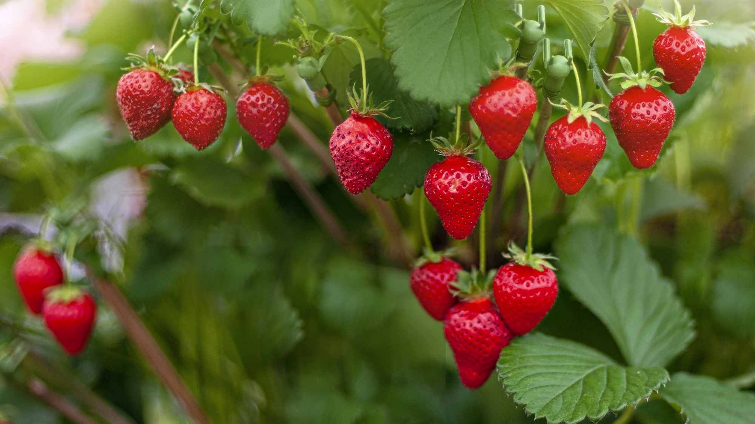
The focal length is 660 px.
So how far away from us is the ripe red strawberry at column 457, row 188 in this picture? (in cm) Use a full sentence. From the viewpoint of this photo, the ripe red strawberry at column 457, row 188 is 22.9 centimeters away.
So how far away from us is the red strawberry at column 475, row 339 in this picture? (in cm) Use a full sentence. From the viewpoint of this photo, the red strawberry at column 475, row 339 is 25.7 centimeters away.
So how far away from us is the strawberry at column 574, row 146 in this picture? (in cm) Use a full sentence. From the viewpoint of this photo, the strawberry at column 574, row 146 is 22.3 centimeters away.
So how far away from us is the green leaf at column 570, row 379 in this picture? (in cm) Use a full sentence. From the viewpoint of this photo, the green leaf at column 570, row 379 is 25.1 centimeters away.
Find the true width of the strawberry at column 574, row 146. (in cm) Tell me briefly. The strawberry at column 574, row 146 measures 2.1 centimeters across.
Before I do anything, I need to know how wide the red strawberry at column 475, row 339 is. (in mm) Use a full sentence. Measured across, the red strawberry at column 475, row 339 comes to 26 millimeters.
